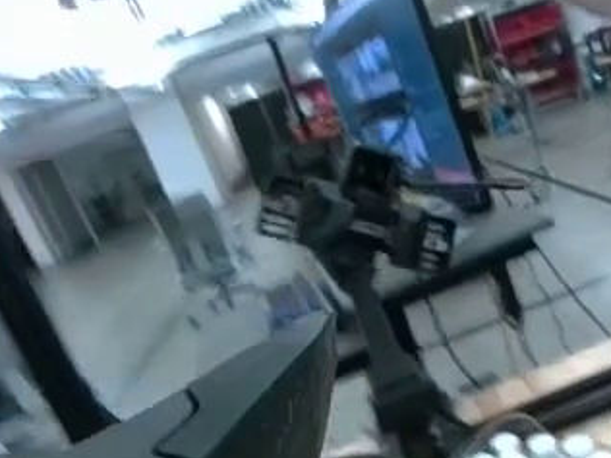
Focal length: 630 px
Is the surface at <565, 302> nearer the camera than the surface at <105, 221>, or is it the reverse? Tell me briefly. The surface at <565, 302> is in front.
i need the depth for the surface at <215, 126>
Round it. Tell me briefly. I'd estimate 4.4m.
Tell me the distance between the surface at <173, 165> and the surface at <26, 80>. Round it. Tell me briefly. Roughly 1.0m in a straight line.
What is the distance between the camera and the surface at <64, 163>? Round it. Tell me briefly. Roughly 4.4m from the viewpoint.
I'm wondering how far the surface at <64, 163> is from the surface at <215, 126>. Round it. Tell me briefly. Close to 1.0m.
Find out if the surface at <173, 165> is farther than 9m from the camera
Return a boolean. false
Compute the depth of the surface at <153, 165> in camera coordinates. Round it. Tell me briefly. The camera is 4.4m from the surface at <153, 165>.
